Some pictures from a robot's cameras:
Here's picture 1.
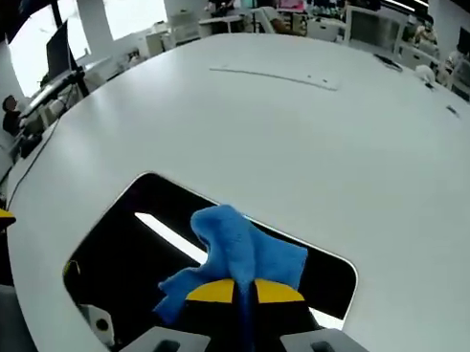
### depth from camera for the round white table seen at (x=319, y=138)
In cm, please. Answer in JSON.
{"result_cm": 22.5}

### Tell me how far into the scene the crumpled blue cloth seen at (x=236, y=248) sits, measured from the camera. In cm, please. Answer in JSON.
{"result_cm": 11.6}

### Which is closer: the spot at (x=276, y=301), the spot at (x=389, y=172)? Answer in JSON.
{"result": "spot at (x=276, y=301)"}

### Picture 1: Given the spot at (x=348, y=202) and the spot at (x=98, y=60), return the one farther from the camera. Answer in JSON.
{"result": "spot at (x=98, y=60)"}

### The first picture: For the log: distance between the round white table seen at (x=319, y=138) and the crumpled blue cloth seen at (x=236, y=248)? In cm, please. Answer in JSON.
{"result_cm": 17.2}

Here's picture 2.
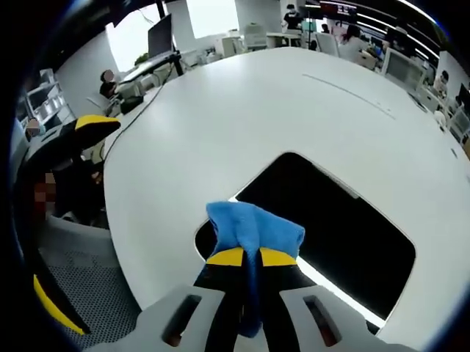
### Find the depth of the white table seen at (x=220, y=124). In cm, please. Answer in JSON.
{"result_cm": 24.5}

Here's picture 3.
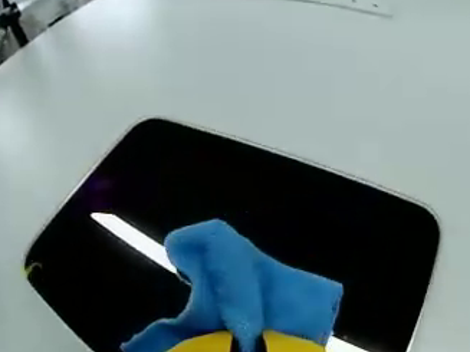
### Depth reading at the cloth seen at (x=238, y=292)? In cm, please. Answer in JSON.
{"result_cm": 11.4}

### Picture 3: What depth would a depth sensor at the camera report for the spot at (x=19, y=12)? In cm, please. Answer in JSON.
{"result_cm": 69.7}

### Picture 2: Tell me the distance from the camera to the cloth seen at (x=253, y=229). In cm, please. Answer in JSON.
{"result_cm": 12.0}

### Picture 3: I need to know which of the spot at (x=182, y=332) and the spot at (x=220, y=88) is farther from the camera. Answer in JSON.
{"result": "spot at (x=220, y=88)"}

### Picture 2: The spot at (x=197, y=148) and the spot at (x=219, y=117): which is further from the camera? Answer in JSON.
{"result": "spot at (x=219, y=117)"}

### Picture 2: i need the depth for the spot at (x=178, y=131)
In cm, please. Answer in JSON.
{"result_cm": 25.6}

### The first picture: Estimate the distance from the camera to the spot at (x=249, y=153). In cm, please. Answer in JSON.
{"result_cm": 21.8}

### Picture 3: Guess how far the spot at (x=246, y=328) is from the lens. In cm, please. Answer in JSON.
{"result_cm": 10.4}

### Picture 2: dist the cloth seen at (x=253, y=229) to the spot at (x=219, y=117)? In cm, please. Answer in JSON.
{"result_cm": 21.1}

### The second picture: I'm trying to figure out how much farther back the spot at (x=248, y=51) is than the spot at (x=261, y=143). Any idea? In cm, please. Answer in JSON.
{"result_cm": 228.0}

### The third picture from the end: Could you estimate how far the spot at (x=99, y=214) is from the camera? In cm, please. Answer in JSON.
{"result_cm": 18.4}

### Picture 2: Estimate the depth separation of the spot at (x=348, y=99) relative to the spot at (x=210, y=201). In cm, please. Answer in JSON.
{"result_cm": 10.0}

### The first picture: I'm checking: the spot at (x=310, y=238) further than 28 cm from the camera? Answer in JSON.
{"result": false}

